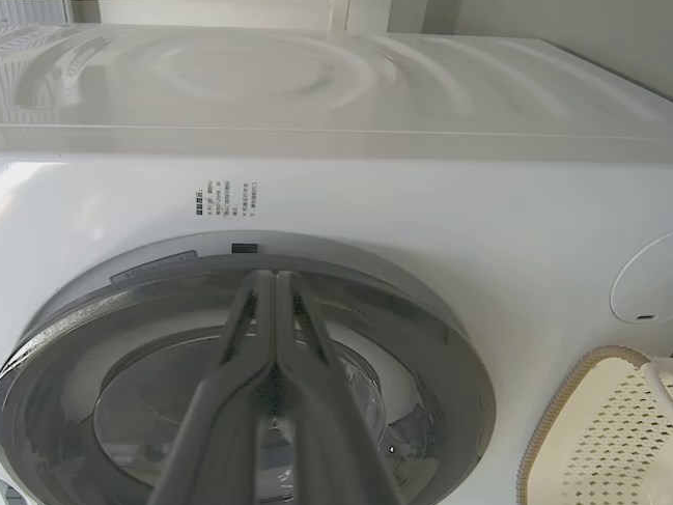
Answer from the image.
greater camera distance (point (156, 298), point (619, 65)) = point (619, 65)
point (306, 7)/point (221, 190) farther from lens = point (306, 7)
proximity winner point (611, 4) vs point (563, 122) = point (563, 122)
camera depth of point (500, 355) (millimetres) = 495
